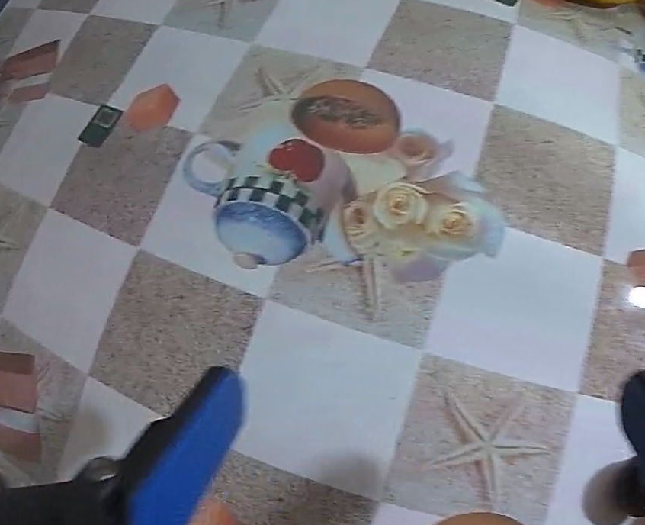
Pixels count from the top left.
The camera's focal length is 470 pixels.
Which is farther from the spot the photo was taken from, pixel (505, 367) or pixel (312, 178)?
[A] pixel (505, 367) [B] pixel (312, 178)
B
Which is farther from the spot the photo was taken from, pixel (181, 98) or pixel (633, 240)?
[A] pixel (633, 240) [B] pixel (181, 98)
B
Which is farther from the spot the photo was taken from, pixel (601, 471) or pixel (412, 80)?
[A] pixel (412, 80) [B] pixel (601, 471)
A
please estimate depth for pixel (251, 202)
[A] 204 mm [B] 141 mm
A
